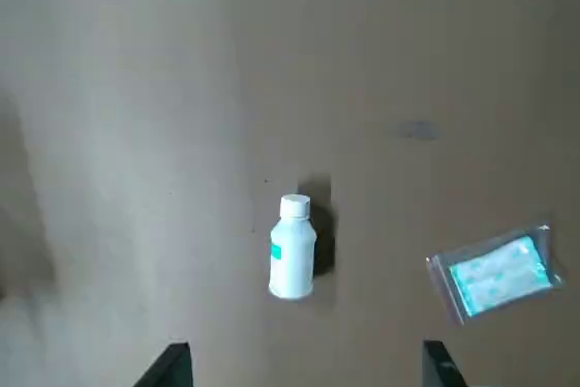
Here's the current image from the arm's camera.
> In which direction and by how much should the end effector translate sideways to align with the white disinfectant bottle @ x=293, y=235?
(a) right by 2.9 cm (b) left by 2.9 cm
(b)
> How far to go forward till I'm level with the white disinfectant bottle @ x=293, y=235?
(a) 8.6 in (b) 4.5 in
(a)
